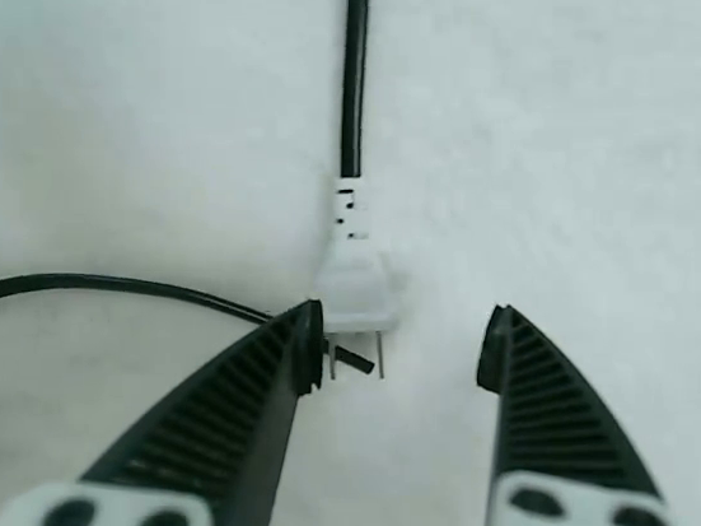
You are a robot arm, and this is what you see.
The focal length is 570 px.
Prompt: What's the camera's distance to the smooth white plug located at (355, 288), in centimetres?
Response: 15.1 centimetres.

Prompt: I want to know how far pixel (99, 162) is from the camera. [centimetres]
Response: 15.0 centimetres.

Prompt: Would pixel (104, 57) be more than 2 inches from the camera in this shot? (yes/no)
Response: Yes.

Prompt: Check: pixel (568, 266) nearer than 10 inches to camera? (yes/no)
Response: Yes.

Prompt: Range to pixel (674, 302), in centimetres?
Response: 14.3 centimetres.

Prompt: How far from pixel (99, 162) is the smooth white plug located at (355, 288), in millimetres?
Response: 74 millimetres.

